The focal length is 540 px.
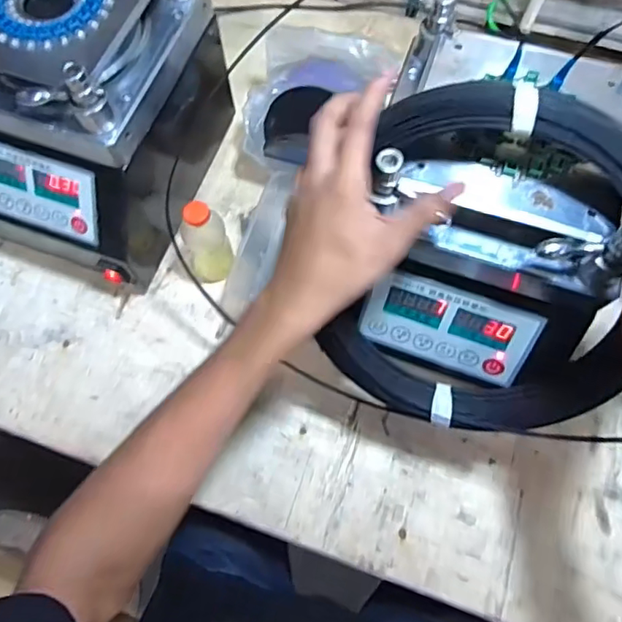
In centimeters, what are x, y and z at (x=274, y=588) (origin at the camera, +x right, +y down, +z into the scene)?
(-3.9, 29.9, 62.8)

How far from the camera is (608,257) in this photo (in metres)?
0.386

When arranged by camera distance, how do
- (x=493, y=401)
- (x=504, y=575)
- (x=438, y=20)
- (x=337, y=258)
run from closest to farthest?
(x=337, y=258) < (x=438, y=20) < (x=493, y=401) < (x=504, y=575)

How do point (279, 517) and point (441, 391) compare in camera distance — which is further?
point (279, 517)

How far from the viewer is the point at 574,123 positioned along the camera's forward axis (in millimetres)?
355

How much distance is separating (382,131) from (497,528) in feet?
1.416

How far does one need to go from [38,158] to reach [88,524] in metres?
0.355

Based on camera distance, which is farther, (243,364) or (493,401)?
(493,401)

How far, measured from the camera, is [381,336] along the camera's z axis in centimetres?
52.8

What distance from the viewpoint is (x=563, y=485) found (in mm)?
598

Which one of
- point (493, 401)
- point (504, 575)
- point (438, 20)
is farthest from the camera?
point (504, 575)

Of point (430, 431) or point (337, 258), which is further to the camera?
point (430, 431)

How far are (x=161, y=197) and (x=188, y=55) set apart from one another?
19.9 centimetres

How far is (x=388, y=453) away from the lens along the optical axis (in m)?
0.613

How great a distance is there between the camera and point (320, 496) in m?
0.601

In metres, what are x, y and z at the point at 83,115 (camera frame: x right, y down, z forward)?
(-0.196, -0.169, 0.447)

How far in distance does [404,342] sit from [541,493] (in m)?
0.232

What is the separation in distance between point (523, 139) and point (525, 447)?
348 millimetres

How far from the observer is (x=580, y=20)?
82.1 centimetres

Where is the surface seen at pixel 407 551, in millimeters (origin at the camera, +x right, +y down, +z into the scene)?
(98, 242, 584)

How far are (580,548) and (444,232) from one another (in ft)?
1.245

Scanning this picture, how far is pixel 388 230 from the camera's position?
1.182 feet

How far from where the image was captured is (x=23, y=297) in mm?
673
